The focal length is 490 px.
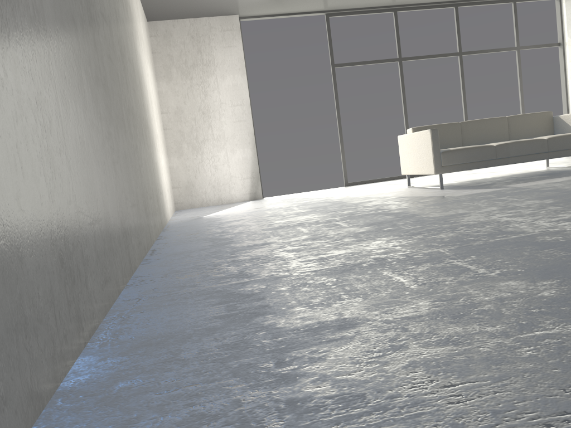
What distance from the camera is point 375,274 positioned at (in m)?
1.75

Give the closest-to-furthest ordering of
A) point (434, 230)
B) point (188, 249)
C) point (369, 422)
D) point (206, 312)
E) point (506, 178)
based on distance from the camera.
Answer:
point (369, 422)
point (206, 312)
point (434, 230)
point (188, 249)
point (506, 178)

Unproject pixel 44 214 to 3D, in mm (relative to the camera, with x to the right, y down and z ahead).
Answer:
(-569, 2, 1167)

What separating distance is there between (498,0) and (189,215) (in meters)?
5.68

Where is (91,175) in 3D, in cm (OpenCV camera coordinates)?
(-68, -14, 175)

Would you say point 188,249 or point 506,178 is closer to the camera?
point 188,249

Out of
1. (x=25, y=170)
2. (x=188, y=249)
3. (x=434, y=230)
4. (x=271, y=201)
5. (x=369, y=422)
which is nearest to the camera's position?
(x=369, y=422)

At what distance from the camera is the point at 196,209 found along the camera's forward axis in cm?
637

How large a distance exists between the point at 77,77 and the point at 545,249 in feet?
5.86

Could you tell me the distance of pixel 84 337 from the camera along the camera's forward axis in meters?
1.36

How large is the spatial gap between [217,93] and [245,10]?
1135 millimetres

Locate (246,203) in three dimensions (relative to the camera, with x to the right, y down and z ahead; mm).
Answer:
(-496, -132, 6323)

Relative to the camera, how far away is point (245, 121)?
6764mm

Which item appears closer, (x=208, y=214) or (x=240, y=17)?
(x=208, y=214)

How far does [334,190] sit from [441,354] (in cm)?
568

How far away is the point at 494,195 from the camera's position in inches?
147

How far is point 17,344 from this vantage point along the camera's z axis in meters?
0.91

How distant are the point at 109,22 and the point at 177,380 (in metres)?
2.38

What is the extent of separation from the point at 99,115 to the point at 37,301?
3.98 ft

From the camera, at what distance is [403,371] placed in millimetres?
953

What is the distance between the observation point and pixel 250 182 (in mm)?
6836

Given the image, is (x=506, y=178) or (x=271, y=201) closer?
(x=506, y=178)

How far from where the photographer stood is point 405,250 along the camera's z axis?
211 cm
